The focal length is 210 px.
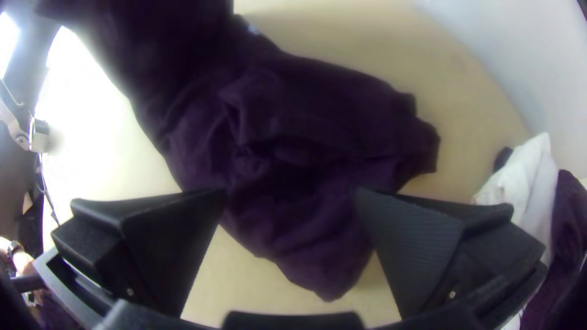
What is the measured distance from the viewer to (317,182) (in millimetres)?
169

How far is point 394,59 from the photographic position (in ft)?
0.75

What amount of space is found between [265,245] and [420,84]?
0.25 meters

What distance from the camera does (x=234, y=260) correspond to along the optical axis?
0.19m

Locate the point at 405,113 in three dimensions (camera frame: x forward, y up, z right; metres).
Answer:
(0.178, 0.025, 0.105)

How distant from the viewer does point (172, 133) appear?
0.17 metres

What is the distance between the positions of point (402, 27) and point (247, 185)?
0.927 feet

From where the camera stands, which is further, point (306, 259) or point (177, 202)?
point (306, 259)

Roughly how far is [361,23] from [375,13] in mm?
35

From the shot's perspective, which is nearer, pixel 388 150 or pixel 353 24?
pixel 388 150

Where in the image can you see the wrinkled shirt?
(294, 140)

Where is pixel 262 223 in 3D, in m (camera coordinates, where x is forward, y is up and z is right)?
(0.152, -0.064, -0.025)

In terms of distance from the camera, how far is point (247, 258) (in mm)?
194

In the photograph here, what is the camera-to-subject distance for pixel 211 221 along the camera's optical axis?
3.43 inches

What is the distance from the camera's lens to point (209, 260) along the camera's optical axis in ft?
0.64

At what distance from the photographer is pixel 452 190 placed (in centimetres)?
19.8

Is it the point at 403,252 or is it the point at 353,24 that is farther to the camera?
the point at 353,24

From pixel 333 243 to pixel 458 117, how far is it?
0.747 ft
